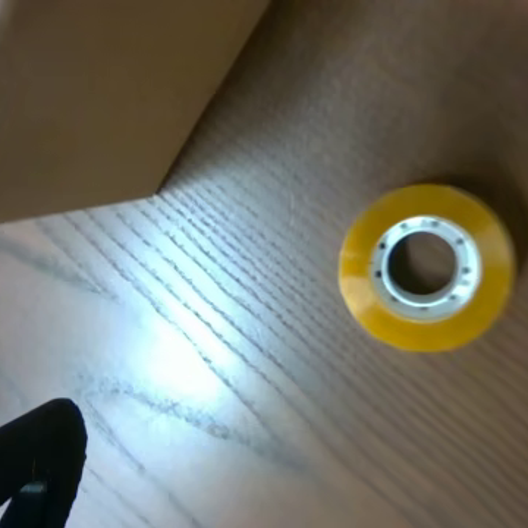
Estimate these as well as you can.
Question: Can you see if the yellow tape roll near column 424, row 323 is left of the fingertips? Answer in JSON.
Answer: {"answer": false}

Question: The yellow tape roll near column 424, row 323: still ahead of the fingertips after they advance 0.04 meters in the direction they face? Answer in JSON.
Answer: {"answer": true}

